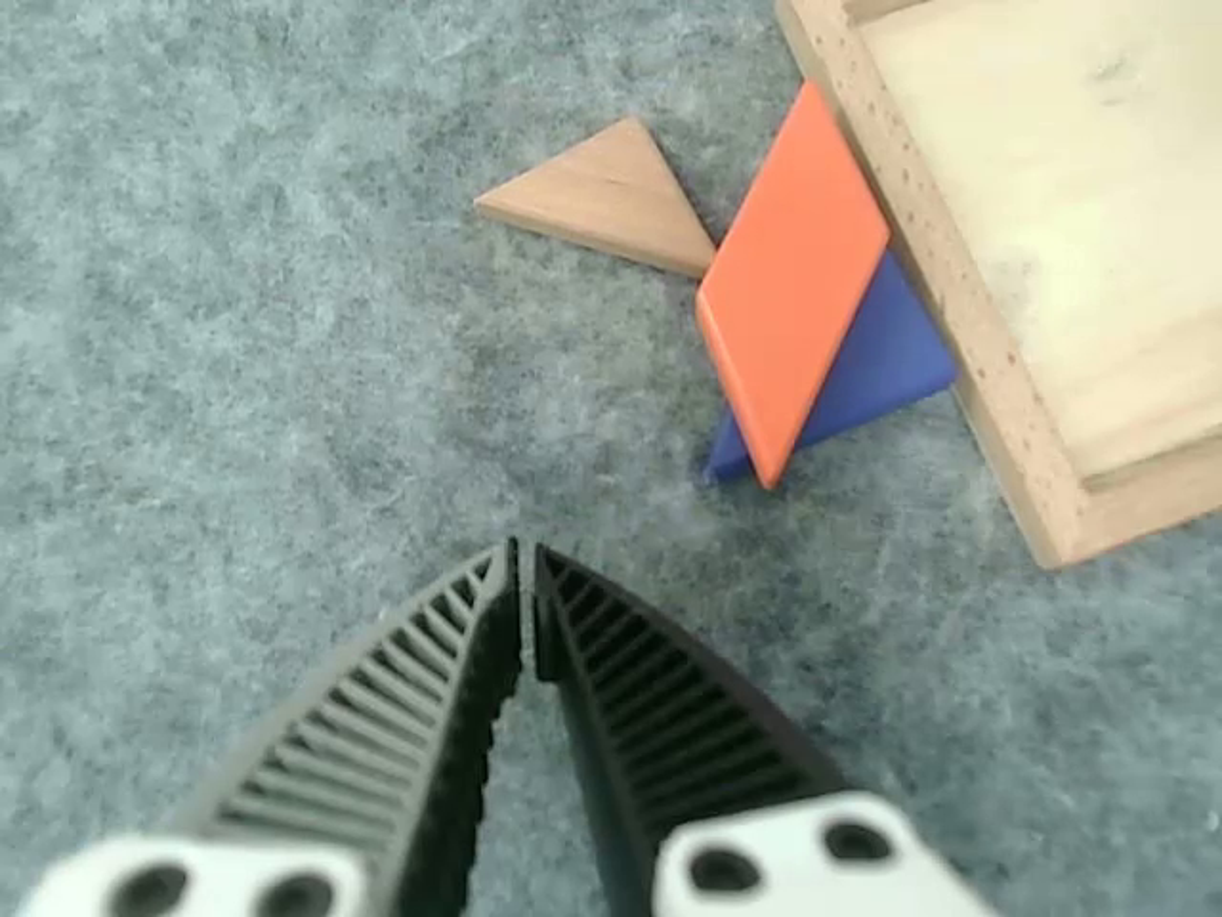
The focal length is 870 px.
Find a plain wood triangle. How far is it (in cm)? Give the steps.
Position in the image: (608, 193)
Endpoints: (588, 248), (625, 119)
Apparent span = sqrt((625 - 588)**2 + (248 - 119)**2) = 134 px
True span ~ 2.2 cm
Depth = focal length * true span / apparent span = 870 * 2.2 / 134 = 14.3 cm
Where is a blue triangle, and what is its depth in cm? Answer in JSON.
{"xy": [883, 354], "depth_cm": 13.5}
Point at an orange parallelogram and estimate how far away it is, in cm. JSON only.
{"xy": [793, 287], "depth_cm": 12.5}
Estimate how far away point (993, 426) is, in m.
0.136
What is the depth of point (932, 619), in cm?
13.9
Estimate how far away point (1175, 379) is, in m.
0.143
